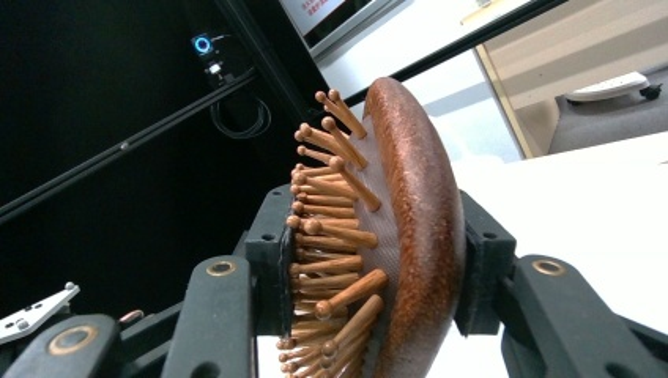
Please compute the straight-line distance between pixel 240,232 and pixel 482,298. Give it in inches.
Approximately 59.1 in.
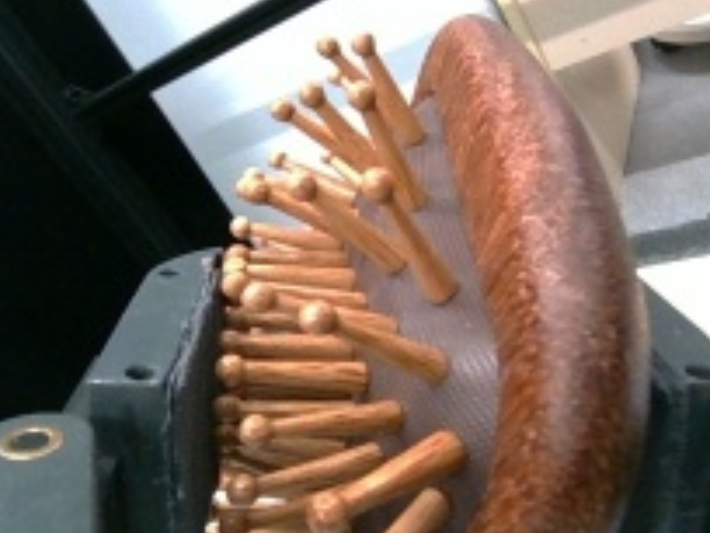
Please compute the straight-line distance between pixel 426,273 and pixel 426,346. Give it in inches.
Approximately 0.3 in.
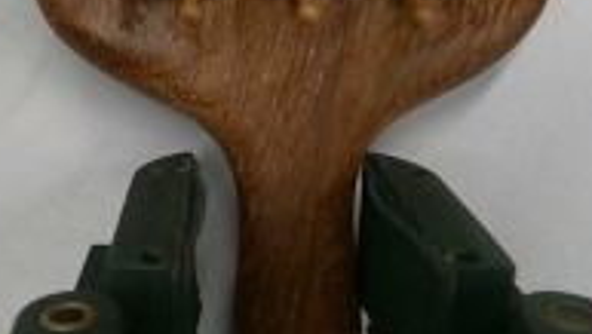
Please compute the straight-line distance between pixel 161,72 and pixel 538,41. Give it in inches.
Approximately 2.8 in.
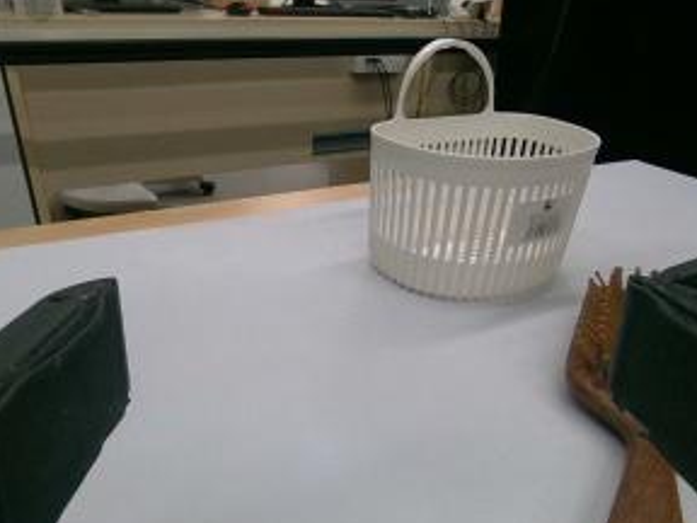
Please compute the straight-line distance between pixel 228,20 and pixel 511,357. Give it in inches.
Approximately 51.5 in.
